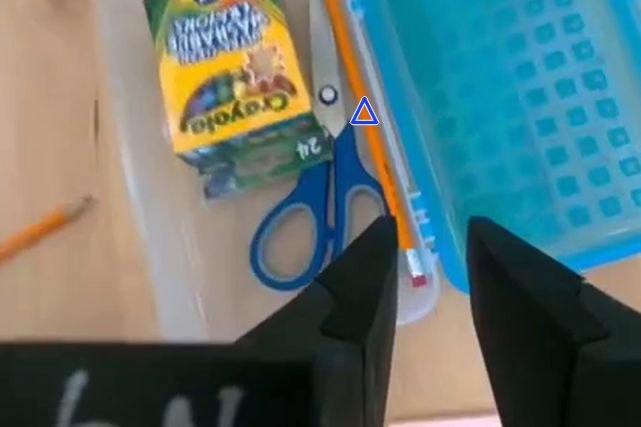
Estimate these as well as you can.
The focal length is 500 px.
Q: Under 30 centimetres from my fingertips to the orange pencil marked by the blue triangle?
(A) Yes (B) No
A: A
